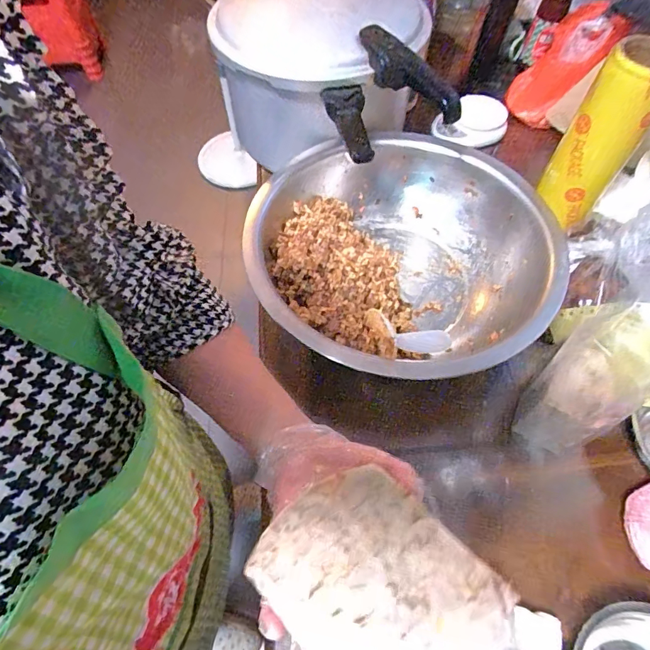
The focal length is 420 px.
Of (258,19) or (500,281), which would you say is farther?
(258,19)

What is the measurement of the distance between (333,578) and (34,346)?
0.209m

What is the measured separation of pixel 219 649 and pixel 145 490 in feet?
3.568

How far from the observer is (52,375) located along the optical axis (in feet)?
0.585

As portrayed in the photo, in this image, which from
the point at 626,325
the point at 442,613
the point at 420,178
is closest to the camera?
the point at 442,613

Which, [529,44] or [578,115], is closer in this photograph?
[578,115]

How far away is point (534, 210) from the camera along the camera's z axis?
604mm

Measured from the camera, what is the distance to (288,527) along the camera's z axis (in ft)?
0.909

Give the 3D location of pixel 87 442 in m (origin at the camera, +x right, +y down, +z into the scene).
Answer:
(-0.104, 0.051, 0.183)

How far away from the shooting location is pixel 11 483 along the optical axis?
0.507ft

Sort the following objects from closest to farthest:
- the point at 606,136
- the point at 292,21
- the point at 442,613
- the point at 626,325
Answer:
1. the point at 442,613
2. the point at 626,325
3. the point at 606,136
4. the point at 292,21

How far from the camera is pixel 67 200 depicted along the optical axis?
22.0cm

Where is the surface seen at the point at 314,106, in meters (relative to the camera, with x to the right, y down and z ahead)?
(-0.015, -0.318, 0.613)

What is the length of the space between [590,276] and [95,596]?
2.128ft

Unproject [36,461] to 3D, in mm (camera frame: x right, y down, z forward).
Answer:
(-111, 52, 161)

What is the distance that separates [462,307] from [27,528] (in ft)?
1.885

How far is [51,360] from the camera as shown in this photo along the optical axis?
18.0 cm

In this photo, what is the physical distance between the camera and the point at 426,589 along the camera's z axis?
9.55 inches

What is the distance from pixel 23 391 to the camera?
0.547ft

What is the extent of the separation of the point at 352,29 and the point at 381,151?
0.202 meters

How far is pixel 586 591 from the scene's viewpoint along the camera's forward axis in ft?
1.556

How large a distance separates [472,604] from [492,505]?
0.291 m

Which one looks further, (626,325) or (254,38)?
(254,38)
